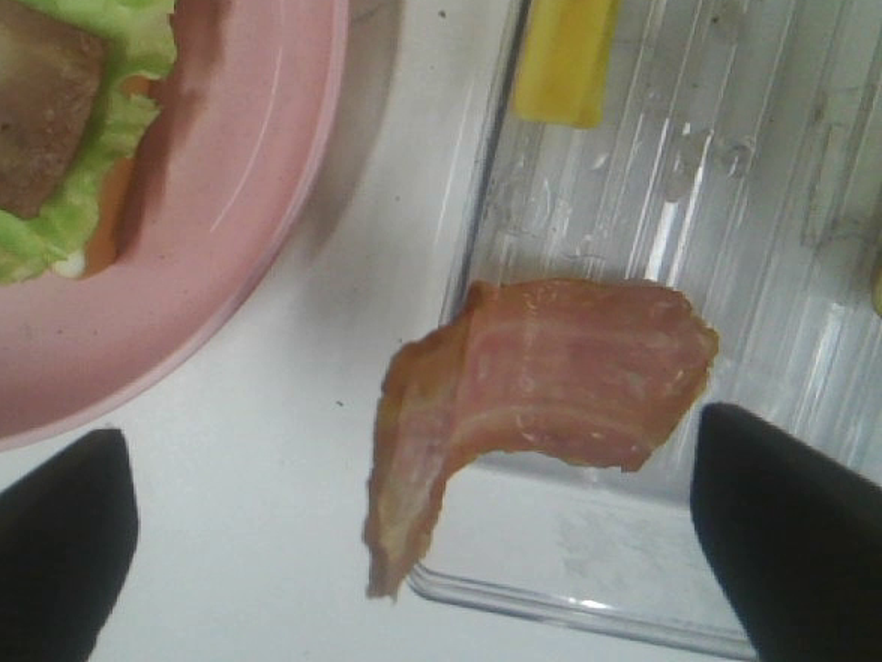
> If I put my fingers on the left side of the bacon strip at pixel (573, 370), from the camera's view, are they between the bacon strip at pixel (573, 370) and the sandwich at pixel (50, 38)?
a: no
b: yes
b: yes
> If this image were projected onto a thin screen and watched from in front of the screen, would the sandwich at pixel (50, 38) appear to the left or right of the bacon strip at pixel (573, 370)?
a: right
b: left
b: left
